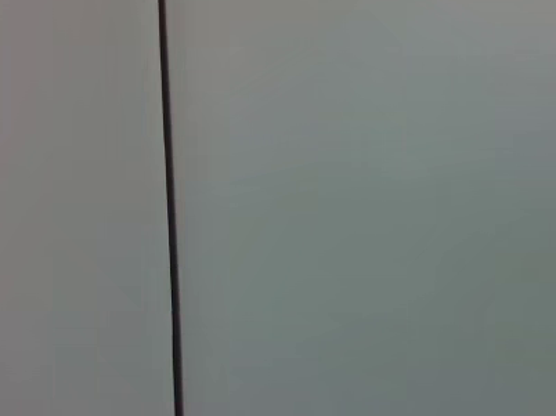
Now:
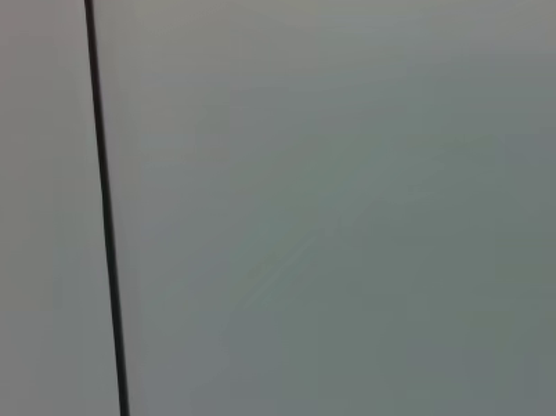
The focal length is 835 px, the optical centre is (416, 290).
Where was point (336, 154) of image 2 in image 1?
[390, 276]
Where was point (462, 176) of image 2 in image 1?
[510, 297]
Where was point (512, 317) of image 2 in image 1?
out of view
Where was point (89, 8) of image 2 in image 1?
[167, 143]
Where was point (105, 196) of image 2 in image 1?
[174, 317]
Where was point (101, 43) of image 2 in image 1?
[177, 174]
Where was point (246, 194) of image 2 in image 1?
[305, 314]
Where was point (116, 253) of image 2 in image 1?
[181, 371]
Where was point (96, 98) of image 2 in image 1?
[170, 225]
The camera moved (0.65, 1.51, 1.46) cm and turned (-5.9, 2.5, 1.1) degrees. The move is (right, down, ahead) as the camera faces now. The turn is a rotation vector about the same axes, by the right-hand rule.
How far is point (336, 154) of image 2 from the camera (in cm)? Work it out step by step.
In image 1: (390, 276)
Lens distortion: small
Without the rotation = (390, 276) rotated by (5.9, -2.5, -1.1) degrees = (352, 190)
Shift in y = 190 - 154 = 36 px
Pixels from centre = 190 - 290 = -100 px
Depth = (focal length * move down - pixels from centre * move ahead) / shift = (835 * 1.51 - (-100) * 1.46) / 36 = (1260.85 - (-146)) / 36 = 1406.85 / 36 = 39.1 cm
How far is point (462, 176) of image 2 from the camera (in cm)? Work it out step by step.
In image 1: (510, 297)
Lens distortion: small
Without the rotation = (510, 297) rotated by (5.9, -2.5, -1.1) degrees = (473, 209)
Shift in y = 209 - 176 = 33 px
Pixels from centre = 209 - 290 = -81 px
Depth = (focal length * move down - pixels from centre * move ahead) / shift = (835 * 1.51 - (-81) * 1.46) / 33 = (1260.85 - (-118.26)) / 33 = 1379.11 / 33 = 41.8 cm
